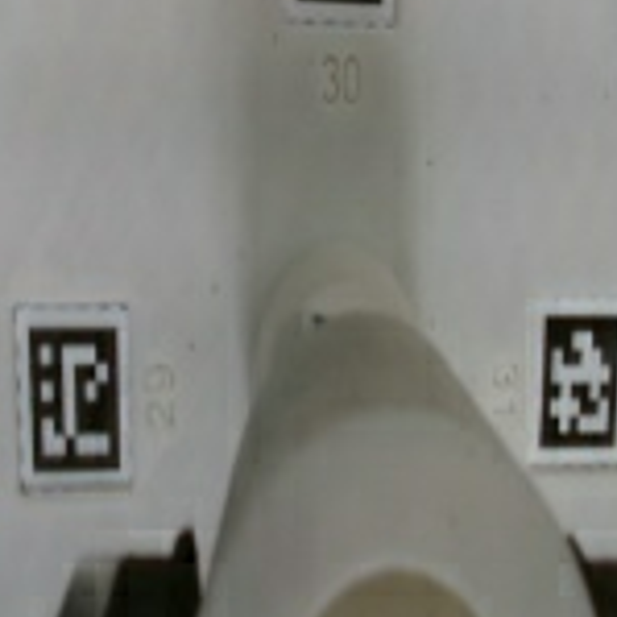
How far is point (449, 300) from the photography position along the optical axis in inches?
6.10

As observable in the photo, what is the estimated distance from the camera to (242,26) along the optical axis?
0.144m

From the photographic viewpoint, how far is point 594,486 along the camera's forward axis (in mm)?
163

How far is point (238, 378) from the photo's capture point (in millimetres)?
155

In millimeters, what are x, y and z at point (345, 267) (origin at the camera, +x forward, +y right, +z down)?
(149, 9, -5)

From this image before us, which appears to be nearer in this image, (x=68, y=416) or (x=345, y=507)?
(x=345, y=507)

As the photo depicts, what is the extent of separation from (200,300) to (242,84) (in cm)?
3.0

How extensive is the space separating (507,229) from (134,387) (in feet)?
0.295

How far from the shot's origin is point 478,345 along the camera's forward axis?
15.7cm

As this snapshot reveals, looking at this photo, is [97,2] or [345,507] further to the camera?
[97,2]

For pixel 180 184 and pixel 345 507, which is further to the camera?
pixel 180 184

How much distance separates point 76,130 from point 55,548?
0.184ft

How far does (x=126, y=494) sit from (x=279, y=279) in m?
0.046

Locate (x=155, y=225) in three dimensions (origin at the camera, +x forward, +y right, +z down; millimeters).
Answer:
(149, -35, -11)

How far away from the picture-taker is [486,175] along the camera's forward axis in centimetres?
15.1

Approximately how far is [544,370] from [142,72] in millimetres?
102

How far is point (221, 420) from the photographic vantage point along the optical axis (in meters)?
0.156

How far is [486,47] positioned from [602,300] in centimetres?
4.6

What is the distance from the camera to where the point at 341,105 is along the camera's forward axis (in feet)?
0.484

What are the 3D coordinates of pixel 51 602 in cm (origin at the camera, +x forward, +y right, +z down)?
(16.0, -6.1, 3.9)

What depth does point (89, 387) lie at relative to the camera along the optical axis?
154mm
